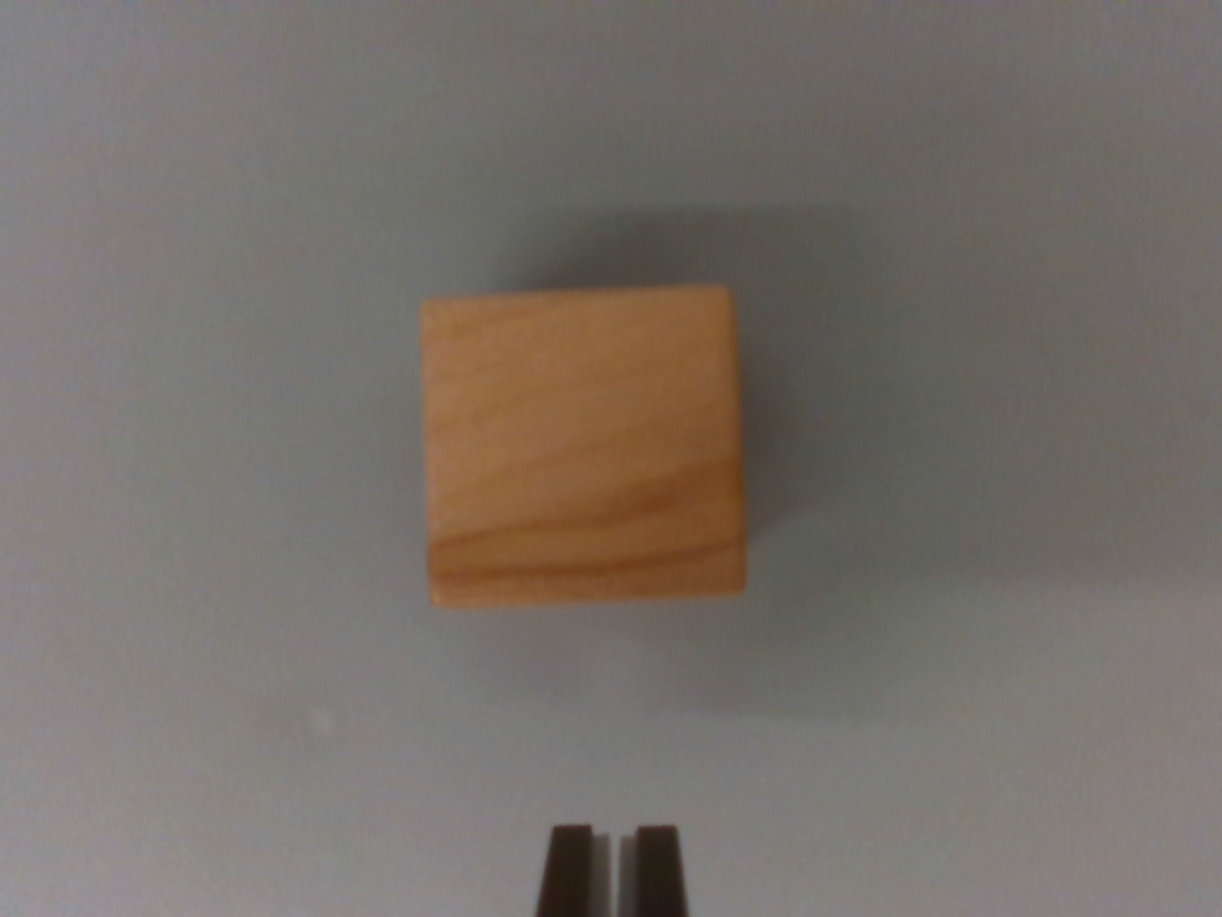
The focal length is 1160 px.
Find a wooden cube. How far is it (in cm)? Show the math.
Position in the image: (583, 419)
Edges: (427, 452), (742, 439)
Span in the image = sqrt((742 - 427)^2 + (452 - 439)^2) = 315 px
Physical span ≈ 4.4 cm
Depth = focal length * physical span / span in the image = 1160 * 4.4 / 315 = 16.2 cm
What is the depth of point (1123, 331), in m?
0.205
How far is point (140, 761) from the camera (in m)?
0.204
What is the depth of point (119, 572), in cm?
20.4
